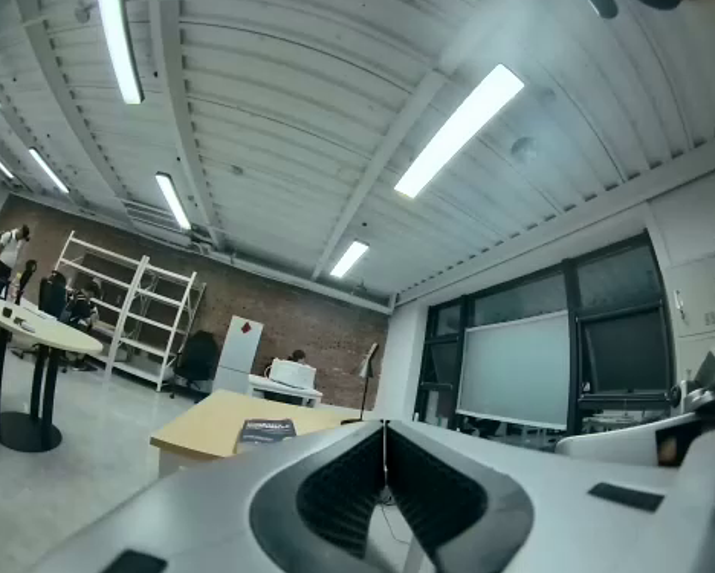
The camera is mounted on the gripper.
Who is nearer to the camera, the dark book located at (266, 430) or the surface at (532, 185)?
The dark book located at (266, 430) is closer.
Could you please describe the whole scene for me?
This is a tilted, wide-angle view of an indoor workspace with a brick wall, a pale ribbed ceiling and several bright strip lights. White shelving, tables and a few people are in the background, and dark-framed windows are on the right. A grey device with a dark opening fills the foreground, with a light wooden surface just behind it.
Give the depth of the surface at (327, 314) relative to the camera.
4.76 meters or so.
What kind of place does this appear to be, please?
An indoor office or workshop
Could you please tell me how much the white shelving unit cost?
I'm afraid I can't tell its price from the photo.
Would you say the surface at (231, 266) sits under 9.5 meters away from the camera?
Yes.
